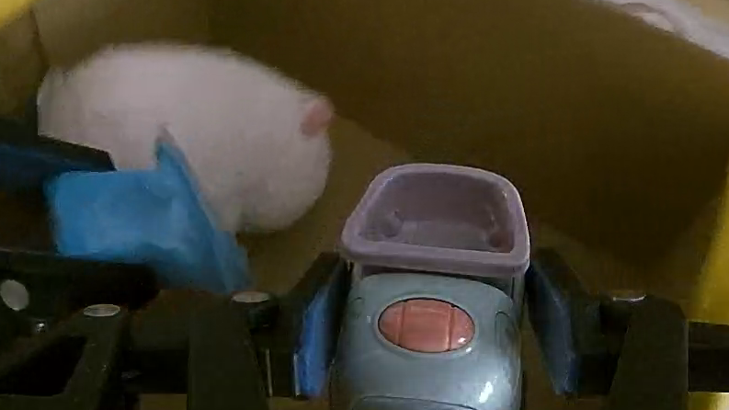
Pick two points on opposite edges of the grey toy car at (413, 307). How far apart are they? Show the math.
Actual size: about 3.1 cm
Edge pixels: (347, 304), (521, 313)
Size in the image = sqrt((521 - 347)^2 + (313 - 304)^2) = 174 px
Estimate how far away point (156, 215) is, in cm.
15.9
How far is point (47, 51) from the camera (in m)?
0.219
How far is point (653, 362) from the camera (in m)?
0.077
